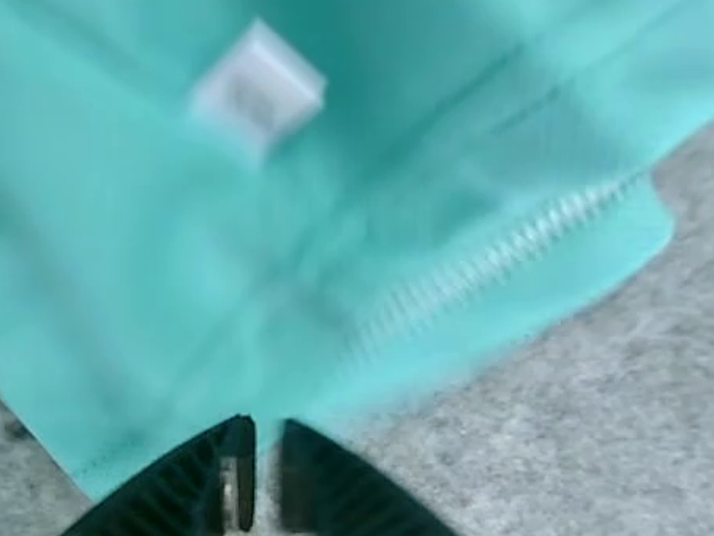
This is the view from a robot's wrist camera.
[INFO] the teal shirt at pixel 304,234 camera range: 14 centimeters
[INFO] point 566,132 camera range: 13 centimeters
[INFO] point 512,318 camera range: 14 centimeters
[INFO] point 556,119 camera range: 13 centimeters
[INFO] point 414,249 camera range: 14 centimeters
